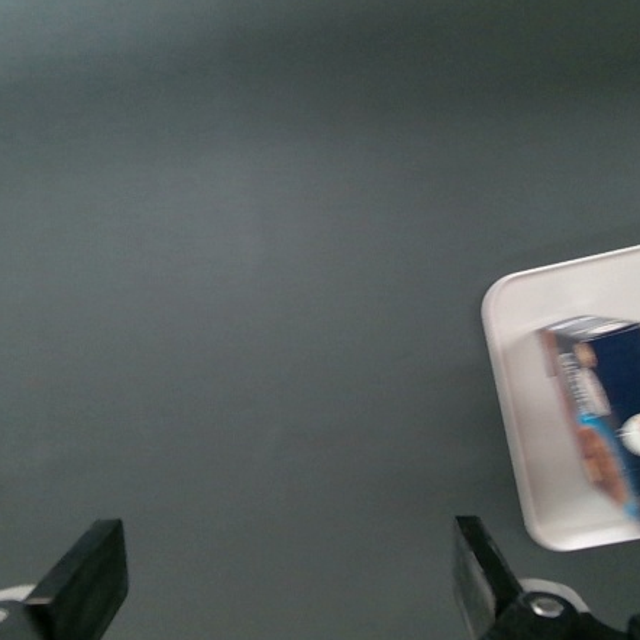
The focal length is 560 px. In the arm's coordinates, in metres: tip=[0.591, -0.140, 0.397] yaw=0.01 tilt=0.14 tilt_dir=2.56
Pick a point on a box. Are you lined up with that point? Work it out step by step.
Box: at (629, 439)
Where the gripper would land: (351, 368)
Gap right in the picture ≈ 0.160 m
Gap up in the picture ≈ -0.017 m
Picture right, in the arm's axes = (cos(yaw), sin(yaw)) = (cos(0.01), sin(0.01)) = (1.000, 0.010)
Picture up, in the arm's axes = (-sin(yaw), cos(yaw)) = (-0.010, 1.000)
Move = gap right × picture right + gap up × picture up = 0.160 × (1.000, 0.010) + (-0.017) × (-0.010, 1.000) = (0.160, -0.015) m
Goal = tip + move = (0.591, -0.140) + (0.160, -0.015) = (0.751, -0.155) m
Distance to move = √(0.160² + (-0.015)²) = 0.161 m
Lined up (within 0.02 m)? 0.161 ≥ 0.02, so no
